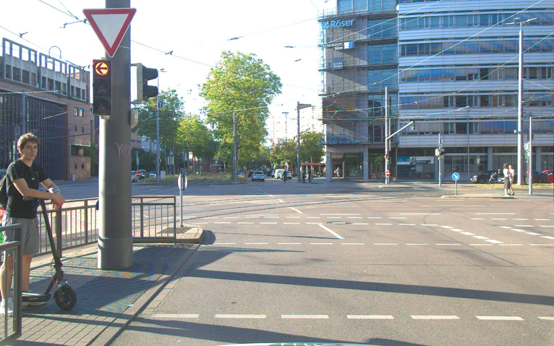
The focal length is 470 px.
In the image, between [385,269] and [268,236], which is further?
[268,236]

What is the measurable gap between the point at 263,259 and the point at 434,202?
1596 cm

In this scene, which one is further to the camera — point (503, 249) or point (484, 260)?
point (503, 249)

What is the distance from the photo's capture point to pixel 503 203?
70.1 ft

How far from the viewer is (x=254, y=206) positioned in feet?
68.5

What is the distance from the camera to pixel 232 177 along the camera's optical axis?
66953mm

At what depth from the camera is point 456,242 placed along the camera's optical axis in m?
10.4

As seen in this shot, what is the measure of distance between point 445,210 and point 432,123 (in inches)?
1737

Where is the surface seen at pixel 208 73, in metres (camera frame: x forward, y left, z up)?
(75.66, 11.93, 15.04)

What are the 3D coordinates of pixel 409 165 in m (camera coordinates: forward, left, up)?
(62.56, -17.17, 0.66)

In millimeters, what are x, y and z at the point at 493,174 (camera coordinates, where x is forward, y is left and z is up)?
(49840, -22645, -447)

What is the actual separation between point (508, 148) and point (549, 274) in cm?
5884

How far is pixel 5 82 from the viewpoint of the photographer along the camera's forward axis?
68872 millimetres

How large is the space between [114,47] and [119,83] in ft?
1.78

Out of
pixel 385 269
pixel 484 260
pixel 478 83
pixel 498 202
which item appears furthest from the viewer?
pixel 478 83

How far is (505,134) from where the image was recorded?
59.0 m

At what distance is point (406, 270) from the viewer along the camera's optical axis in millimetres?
7374

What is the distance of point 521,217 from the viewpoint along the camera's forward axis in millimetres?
16092

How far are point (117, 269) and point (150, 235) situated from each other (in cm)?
335

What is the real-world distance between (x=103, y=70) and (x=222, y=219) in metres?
8.73

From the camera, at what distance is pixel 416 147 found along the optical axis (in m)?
62.3

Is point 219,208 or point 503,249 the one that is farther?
point 219,208

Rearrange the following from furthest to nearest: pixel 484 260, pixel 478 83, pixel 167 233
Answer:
pixel 478 83
pixel 167 233
pixel 484 260
